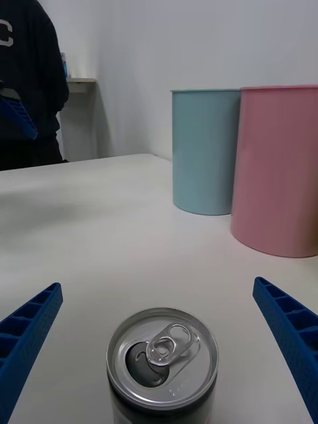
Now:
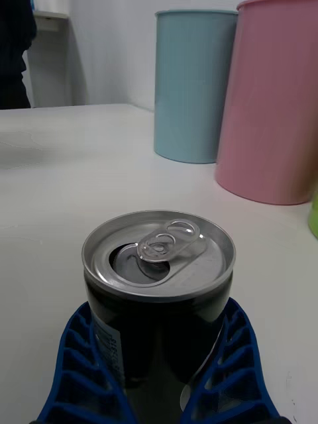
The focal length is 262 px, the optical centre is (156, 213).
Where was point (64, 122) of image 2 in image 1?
[92, 176]
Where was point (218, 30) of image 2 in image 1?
[225, 104]
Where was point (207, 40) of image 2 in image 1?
[217, 113]
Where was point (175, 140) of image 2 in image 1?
[192, 195]
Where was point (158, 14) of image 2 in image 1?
[173, 92]
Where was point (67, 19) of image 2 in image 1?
[95, 82]
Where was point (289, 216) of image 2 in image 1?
[302, 269]
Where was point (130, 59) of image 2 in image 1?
[150, 116]
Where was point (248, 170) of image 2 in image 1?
[260, 226]
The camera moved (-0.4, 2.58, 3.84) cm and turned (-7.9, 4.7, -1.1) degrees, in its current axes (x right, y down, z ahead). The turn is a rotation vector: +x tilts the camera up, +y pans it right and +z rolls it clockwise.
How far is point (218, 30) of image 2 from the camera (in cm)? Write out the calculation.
In image 1: (225, 104)
Lens distortion: too large to triangulate
Depth: about 35.2 cm
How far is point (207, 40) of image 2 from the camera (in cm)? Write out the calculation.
In image 1: (217, 113)
Lens distortion: too large to triangulate
Depth: about 35.8 cm
